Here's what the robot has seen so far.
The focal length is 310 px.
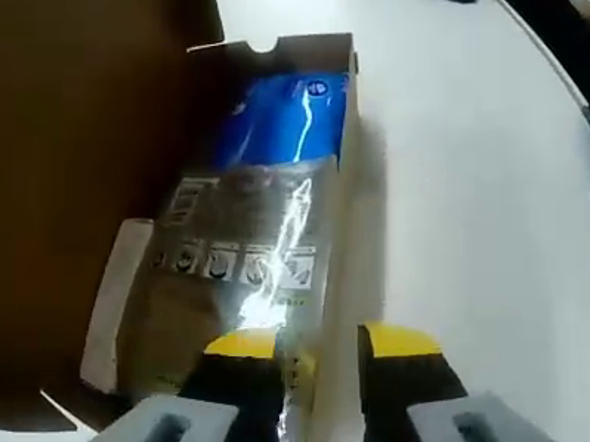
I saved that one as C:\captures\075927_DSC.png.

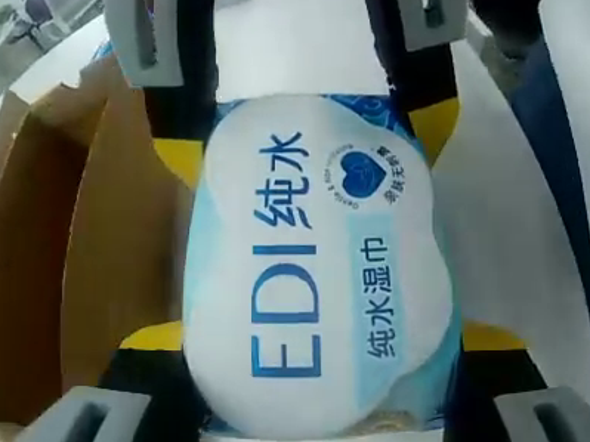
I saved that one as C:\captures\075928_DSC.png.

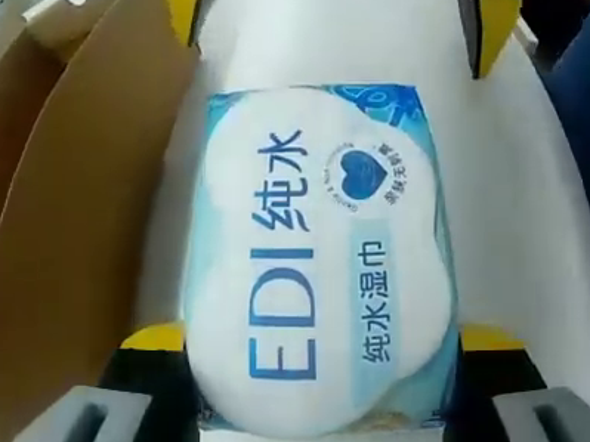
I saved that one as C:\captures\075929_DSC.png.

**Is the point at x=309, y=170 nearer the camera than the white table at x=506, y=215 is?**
Yep

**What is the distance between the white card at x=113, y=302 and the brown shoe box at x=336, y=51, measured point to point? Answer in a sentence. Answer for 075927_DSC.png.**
Going straight from the white card at x=113, y=302 to the brown shoe box at x=336, y=51 covers 0.242 m.

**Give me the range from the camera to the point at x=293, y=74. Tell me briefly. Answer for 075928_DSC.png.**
The point at x=293, y=74 sits 0.247 m from the camera.

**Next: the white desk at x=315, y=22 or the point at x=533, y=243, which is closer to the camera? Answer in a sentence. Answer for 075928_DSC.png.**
Of the white desk at x=315, y=22 and the point at x=533, y=243, the shallower in depth is the point at x=533, y=243.

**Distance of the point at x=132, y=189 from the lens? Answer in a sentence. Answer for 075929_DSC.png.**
The distance from the camera to the point at x=132, y=189 is 0.149 m.

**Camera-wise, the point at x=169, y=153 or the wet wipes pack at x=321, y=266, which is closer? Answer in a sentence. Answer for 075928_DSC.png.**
Looking at the point at x=169, y=153 and the wet wipes pack at x=321, y=266, what sits nearer the lens is the wet wipes pack at x=321, y=266.

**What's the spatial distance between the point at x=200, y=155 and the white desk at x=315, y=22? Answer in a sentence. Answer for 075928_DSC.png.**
distance from the point at x=200, y=155 to the white desk at x=315, y=22 is roughly 0.247 m

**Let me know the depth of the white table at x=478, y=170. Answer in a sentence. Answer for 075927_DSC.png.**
Along the camera's viewing axis, the white table at x=478, y=170 is 0.228 m out.

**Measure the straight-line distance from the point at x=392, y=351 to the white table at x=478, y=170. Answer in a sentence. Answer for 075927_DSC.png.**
As the crow flies, the point at x=392, y=351 to the white table at x=478, y=170 is 0.206 m.

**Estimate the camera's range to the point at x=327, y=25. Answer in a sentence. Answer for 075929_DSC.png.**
Seen from the camera, the point at x=327, y=25 lies at a depth of 0.204 m.

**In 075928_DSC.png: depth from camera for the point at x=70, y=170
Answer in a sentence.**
The point at x=70, y=170 appears at a camera distance of 0.269 m.

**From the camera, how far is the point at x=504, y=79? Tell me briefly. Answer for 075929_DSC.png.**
The point at x=504, y=79 sits 0.168 m from the camera.

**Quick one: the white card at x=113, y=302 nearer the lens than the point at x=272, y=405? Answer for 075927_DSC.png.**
Nope

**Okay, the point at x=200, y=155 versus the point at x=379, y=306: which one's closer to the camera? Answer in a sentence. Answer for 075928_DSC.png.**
The nearer to the camera, of the point at x=200, y=155 and the point at x=379, y=306, is the point at x=379, y=306.

